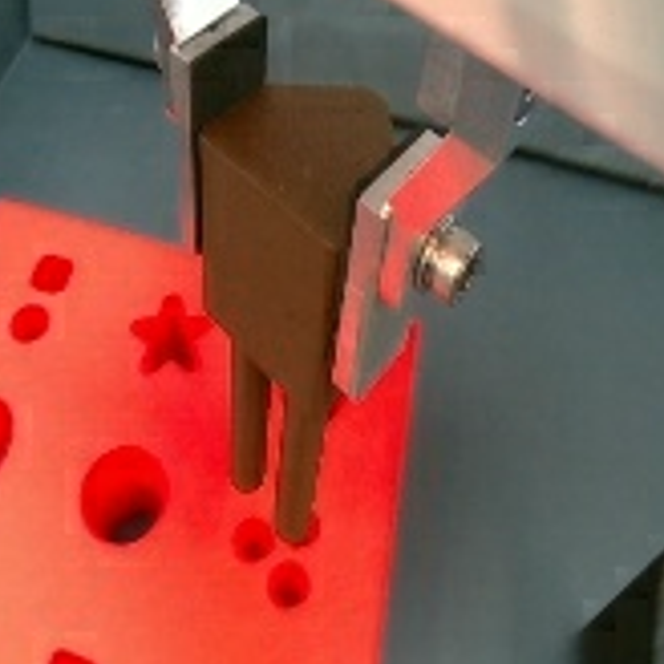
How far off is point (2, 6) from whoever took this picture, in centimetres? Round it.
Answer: 44cm
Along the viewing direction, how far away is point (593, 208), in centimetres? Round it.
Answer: 45cm
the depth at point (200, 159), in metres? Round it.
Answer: 0.14m
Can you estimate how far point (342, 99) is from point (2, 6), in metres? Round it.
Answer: 0.41m
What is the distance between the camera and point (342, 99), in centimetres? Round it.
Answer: 14cm
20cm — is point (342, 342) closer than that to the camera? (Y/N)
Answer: Y
